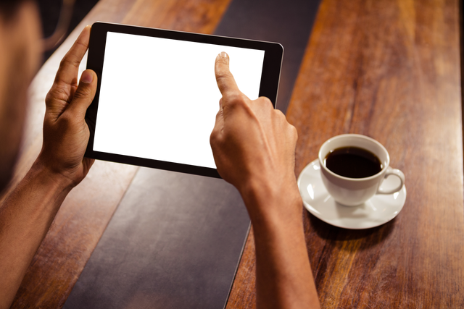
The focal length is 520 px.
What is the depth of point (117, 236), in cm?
68.1
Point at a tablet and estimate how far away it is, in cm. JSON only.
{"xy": [166, 92], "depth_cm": 65.8}
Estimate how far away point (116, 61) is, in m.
0.666
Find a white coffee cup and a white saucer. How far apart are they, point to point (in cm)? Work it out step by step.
White coffee cup: at (357, 184), depth ≈ 63.0 cm
White saucer: at (348, 213), depth ≈ 67.9 cm
Gap in the image plane ≈ 4.1 cm
Depth gap = 67.9 - 63.0 = 4.9 cm
Straight-line distance = √(gap in the image plane² + depth gap²) = √(4.1² + 4.9²) = 6.4 cm
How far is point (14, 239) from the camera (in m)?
0.627
